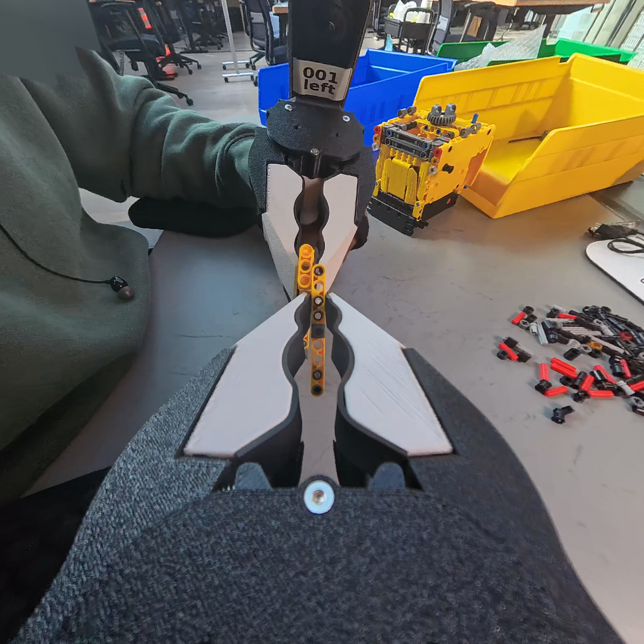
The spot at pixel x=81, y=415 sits 19.5 cm from the camera.
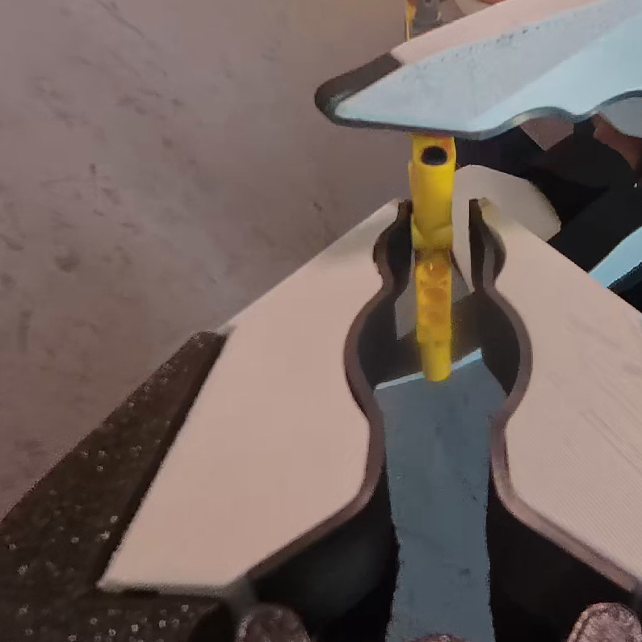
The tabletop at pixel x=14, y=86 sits 15.8 cm from the camera.
